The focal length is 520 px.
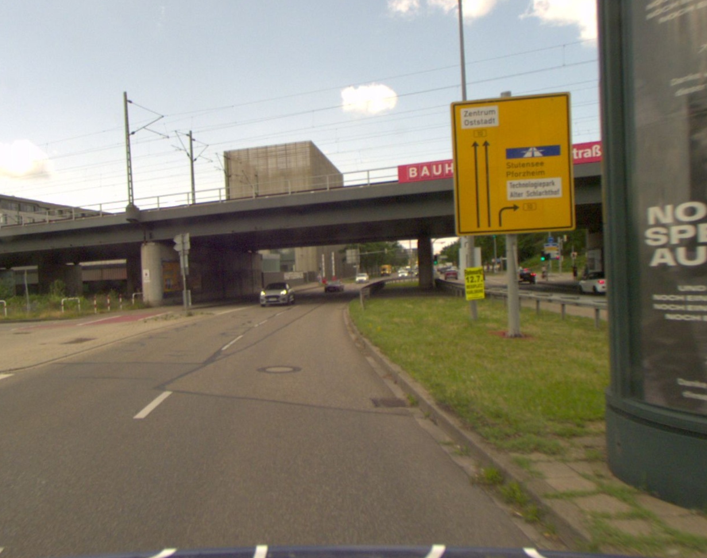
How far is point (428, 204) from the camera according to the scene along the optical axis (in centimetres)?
3234

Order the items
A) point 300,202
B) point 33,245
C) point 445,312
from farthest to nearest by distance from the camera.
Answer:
point 33,245
point 300,202
point 445,312

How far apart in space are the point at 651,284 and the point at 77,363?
10.5 metres

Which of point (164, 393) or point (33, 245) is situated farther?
point (33, 245)

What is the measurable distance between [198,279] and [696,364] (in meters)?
42.9

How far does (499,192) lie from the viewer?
12.3 m

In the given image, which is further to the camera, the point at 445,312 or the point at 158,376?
the point at 445,312

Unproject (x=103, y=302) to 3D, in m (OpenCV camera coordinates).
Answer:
(-16.82, 1.59, 32.36)

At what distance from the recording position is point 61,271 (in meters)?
65.3

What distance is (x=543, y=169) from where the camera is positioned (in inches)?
487

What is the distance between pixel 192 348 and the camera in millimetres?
12670

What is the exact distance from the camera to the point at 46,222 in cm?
3839

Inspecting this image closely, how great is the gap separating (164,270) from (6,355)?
25927mm

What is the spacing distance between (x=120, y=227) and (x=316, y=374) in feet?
111

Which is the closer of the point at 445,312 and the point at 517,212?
the point at 517,212

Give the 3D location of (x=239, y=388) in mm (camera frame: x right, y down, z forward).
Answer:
(-1839, 1722, 7959)

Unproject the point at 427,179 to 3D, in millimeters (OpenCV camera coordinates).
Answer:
(3691, -5505, 30238)

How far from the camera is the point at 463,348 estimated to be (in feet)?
37.3

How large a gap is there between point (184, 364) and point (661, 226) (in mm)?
8937

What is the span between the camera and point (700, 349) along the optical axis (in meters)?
3.29

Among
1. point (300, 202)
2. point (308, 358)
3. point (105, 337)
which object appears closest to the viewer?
point (308, 358)

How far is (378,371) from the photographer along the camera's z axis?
9.31m

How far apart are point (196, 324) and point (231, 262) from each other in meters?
32.7
